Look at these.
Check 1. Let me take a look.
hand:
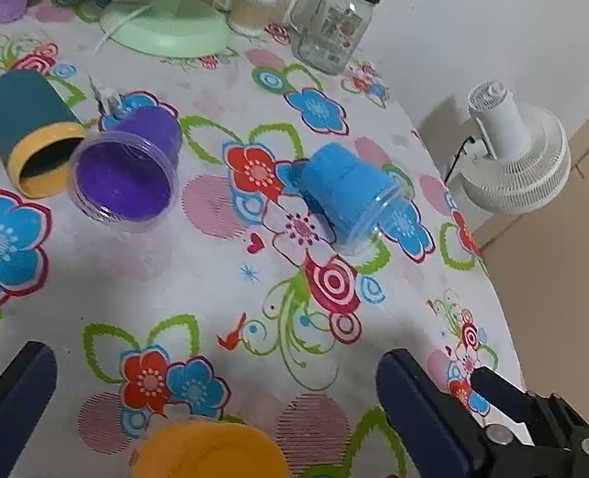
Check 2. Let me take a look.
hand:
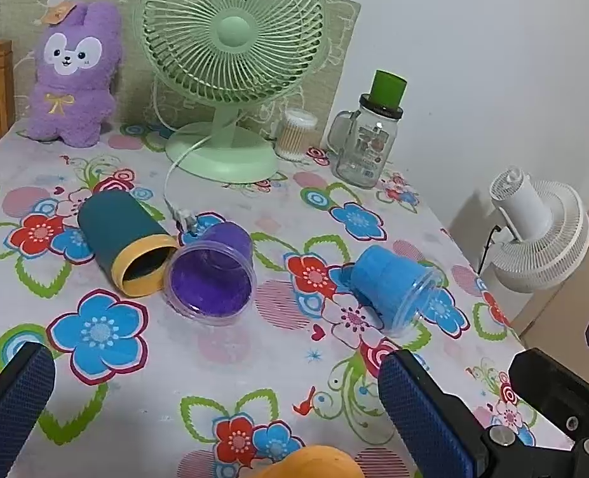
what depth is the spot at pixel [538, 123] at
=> 862 millimetres.
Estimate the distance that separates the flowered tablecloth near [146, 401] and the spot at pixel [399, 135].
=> 701 millimetres.
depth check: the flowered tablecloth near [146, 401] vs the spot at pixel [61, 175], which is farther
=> The spot at pixel [61, 175].
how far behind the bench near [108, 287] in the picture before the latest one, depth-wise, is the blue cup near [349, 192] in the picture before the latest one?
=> 76 millimetres.
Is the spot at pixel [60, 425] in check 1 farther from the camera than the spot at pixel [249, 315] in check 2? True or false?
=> False.
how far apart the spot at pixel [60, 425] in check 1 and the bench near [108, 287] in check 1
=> 98 millimetres.
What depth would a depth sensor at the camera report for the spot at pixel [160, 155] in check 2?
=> 543 millimetres.
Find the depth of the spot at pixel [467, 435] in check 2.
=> 76 millimetres.
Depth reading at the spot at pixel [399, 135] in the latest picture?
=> 778 millimetres.
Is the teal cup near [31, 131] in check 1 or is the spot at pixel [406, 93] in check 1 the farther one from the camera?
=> The spot at pixel [406, 93] in check 1.
